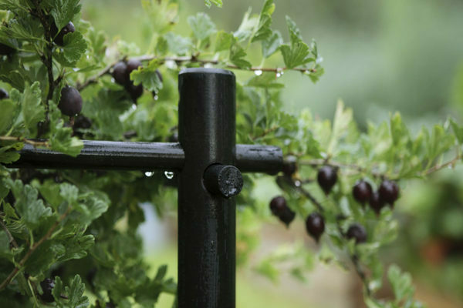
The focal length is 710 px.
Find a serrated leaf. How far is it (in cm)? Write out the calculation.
Pixel: (30, 106)
Edges: (26, 85), (34, 134)
Apparent span = sqrt((34 - 26)**2 + (134 - 85)**2) = 50 px
Actual span ~ 2.2 cm
Distance = focal length * actual span / apparent span = 710 * 2.2 / 50 = 31.2 cm
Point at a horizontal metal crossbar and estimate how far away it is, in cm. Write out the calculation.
Pixel: (143, 156)
Edges: (8, 165), (282, 156)
Apparent span = sqrt((282 - 8)**2 + (165 - 156)**2) = 274 px
Actual span ~ 14.1 cm
Distance = focal length * actual span / apparent span = 710 * 14.1 / 274 = 36.5 cm
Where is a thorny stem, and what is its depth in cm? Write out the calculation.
Pixel: (190, 60)
Edges: (77, 88), (315, 69)
Apparent span = sqrt((315 - 77)**2 + (88 - 69)**2) = 239 px
Actual span ~ 14.6 cm
Distance = focal length * actual span / apparent span = 710 * 14.6 / 239 = 43.4 cm
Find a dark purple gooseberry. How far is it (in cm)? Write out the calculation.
Pixel: (70, 102)
Edges: (68, 85), (71, 115)
Apparent span = sqrt((71 - 68)**2 + (115 - 85)**2) = 30 px
Actual span ~ 1.6 cm
Distance = focal length * actual span / apparent span = 710 * 1.6 / 30 = 37.9 cm
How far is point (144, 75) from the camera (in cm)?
40.0
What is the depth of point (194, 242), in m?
0.38
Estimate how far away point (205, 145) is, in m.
0.38
